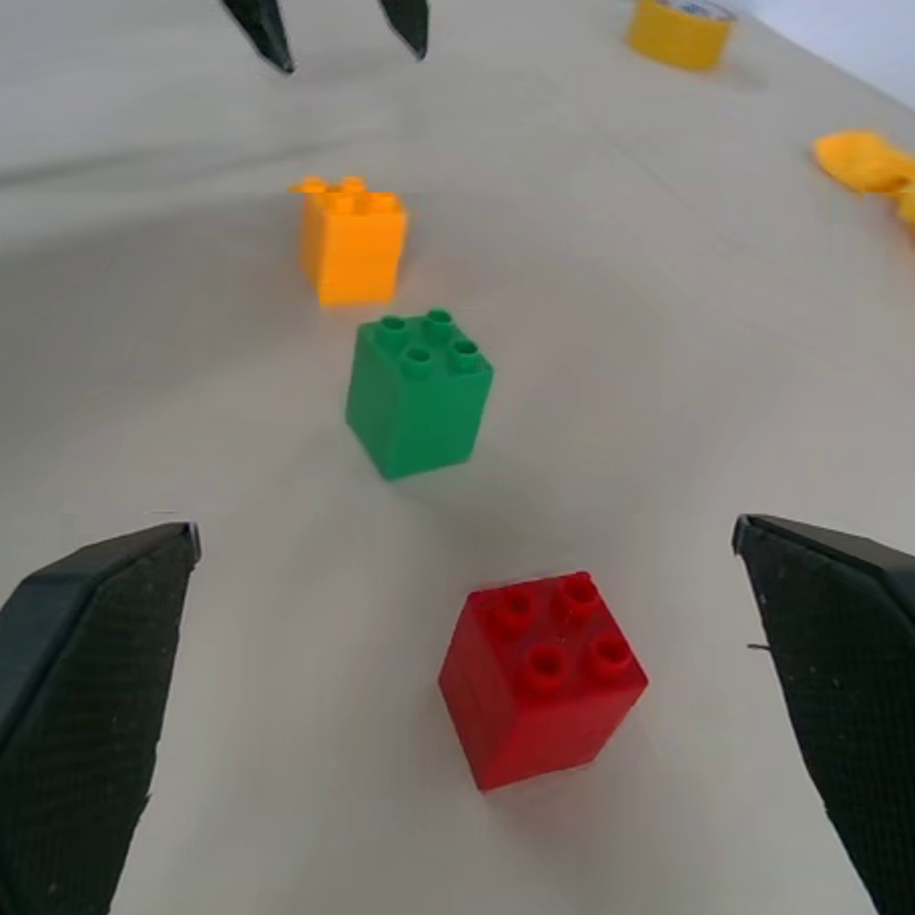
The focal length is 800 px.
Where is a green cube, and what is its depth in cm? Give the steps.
Pixel: (418, 392)
Endpoints: (407, 476), (432, 309)
Size in pixels = sqrt((432 - 407)^2 + (476 - 309)^2) = 169 px
Actual size ≈ 5.2 cm
Depth = focal length * actual size / size in pixels = 800 * 5.2 / 169 = 24.6 cm
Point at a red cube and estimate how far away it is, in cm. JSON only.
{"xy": [542, 677], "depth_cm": 16.3}
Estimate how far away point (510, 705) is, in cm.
16.5
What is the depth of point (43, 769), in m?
0.062
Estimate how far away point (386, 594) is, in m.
0.219
